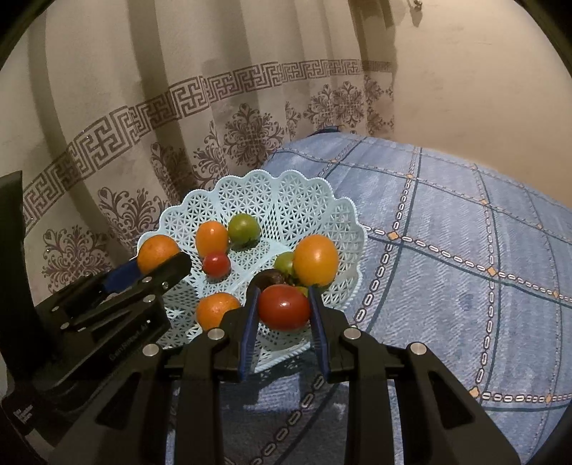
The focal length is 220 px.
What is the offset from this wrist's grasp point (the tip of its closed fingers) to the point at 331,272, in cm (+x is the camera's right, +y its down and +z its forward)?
(3.4, -1.0, 3.0)

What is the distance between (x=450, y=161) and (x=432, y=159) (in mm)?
42

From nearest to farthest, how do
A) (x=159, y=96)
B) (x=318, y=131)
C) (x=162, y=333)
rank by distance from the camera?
(x=162, y=333) < (x=159, y=96) < (x=318, y=131)

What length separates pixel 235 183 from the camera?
0.26 meters

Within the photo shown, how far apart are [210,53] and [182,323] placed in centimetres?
40.2

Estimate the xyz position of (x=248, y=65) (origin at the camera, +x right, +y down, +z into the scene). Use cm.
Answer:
(-6.2, -29.9, 29.8)

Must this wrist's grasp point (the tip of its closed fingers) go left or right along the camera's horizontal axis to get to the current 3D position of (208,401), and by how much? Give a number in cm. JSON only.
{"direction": "left", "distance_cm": 2.1}

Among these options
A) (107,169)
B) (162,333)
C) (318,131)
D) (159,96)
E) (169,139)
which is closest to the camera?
(162,333)

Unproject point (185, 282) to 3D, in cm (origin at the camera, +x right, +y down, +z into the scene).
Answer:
(-10.3, 4.8, 21.2)

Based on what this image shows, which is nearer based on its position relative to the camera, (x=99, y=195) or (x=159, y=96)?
(x=99, y=195)

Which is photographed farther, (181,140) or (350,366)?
(181,140)

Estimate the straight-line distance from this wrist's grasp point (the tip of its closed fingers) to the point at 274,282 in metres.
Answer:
0.04

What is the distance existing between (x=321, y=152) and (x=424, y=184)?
189mm

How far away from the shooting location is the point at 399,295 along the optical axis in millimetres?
170

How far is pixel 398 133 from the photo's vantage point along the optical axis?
88.7cm

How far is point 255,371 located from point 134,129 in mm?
263

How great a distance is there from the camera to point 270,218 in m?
0.25

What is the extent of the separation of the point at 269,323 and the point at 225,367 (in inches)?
1.72

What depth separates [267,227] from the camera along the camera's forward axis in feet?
0.82

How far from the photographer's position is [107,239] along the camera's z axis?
0.833 ft

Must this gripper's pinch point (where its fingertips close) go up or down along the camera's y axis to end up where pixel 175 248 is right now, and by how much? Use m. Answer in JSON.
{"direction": "up", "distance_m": 0.027}

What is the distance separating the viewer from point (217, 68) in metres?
0.29

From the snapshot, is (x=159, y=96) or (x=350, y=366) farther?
(x=159, y=96)

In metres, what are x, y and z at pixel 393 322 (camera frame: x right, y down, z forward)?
(0.089, 0.070, 0.154)

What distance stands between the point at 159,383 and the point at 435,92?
3.719 ft

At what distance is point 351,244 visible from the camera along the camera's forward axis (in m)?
0.17

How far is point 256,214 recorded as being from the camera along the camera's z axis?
25.7 cm
